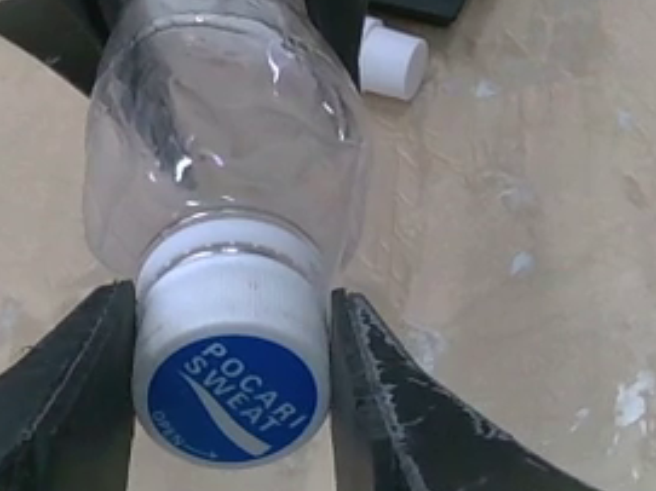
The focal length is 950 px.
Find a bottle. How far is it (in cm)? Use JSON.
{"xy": [223, 124], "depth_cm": 16.2}
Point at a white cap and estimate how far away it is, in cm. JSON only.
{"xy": [233, 322], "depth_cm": 13.1}
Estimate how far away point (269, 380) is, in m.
0.135
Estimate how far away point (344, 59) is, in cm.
23.7
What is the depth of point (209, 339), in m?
0.132
